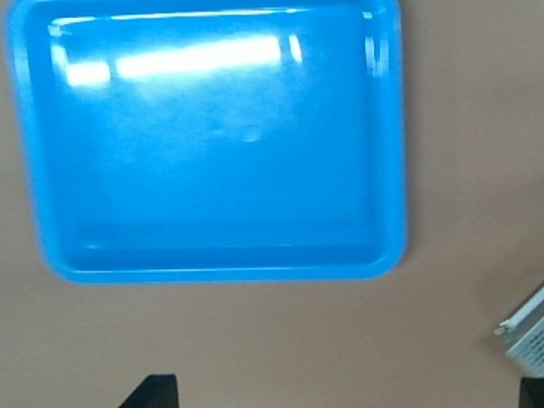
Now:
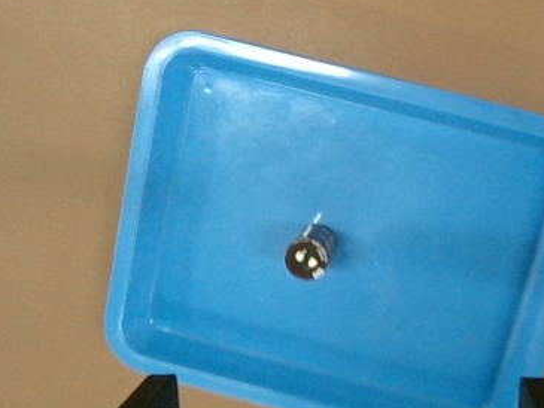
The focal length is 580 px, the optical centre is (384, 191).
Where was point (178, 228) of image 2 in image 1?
[81, 159]
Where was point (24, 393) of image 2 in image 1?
[6, 335]
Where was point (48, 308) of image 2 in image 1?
[1, 258]
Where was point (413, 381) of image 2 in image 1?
[310, 232]
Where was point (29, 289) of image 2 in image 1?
out of view
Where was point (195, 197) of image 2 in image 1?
[87, 129]
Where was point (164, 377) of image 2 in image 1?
on the gripper
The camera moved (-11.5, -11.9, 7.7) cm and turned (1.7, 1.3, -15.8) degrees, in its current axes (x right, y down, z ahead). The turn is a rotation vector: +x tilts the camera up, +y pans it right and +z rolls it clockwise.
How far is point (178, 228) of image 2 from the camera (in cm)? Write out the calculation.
In image 1: (81, 159)
Lens distortion: small
With the camera's turn undone = (81, 159) rotated by (-1.7, -1.3, 15.8) degrees = (83, 92)
Parallax in y = 92 − 228 = -136 px
Pixels from centre = 92 − 191 = -99 px
Depth = (focal length × move down − pixels from centre × move ahead) ÷ parallax = (580 × (-11.9) − (-99) × 7.7) ÷ (-136) = (-6902 − (-762.3)) ÷ (-136) = -6139.7 ÷ (-136) = 45.1 cm
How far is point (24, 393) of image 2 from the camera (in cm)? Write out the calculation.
In image 1: (6, 335)
Lens distortion: small
With the camera's turn undone = (6, 335) rotated by (-1.7, -1.3, 15.8) degrees = (-43, 243)
Parallax in y = 243 − 393 = -150 px
Pixels from centre = 243 − 191 = 52 px
Depth = (focal length × move down − pixels from centre × move ahead) ÷ parallax = (580 × (-11.9) − 52 × 7.7) ÷ (-150) = (-6902 − 400.4) ÷ (-150) = -7302.4 ÷ (-150) = 48.7 cm
